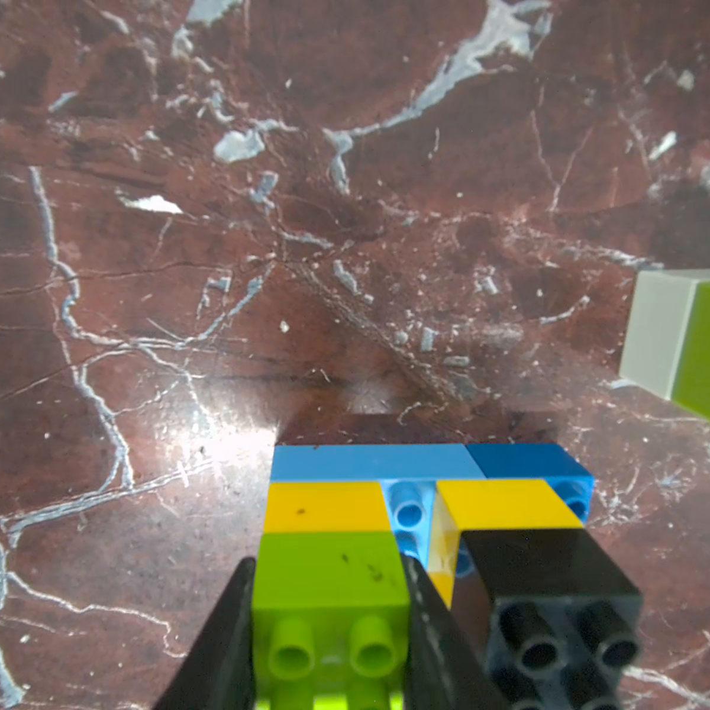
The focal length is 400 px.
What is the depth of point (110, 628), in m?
0.150
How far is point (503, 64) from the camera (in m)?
0.105
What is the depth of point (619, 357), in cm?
12.9
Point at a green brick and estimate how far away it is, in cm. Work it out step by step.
Location: (330, 587)
Edges: (252, 620), (408, 620)
Span in the image = 408 − 252 = 156 px
Physical span ≈ 2.9 cm
Depth = focal length × physical span / span in the image = 400 × 2.9 / 156 = 7.4 cm
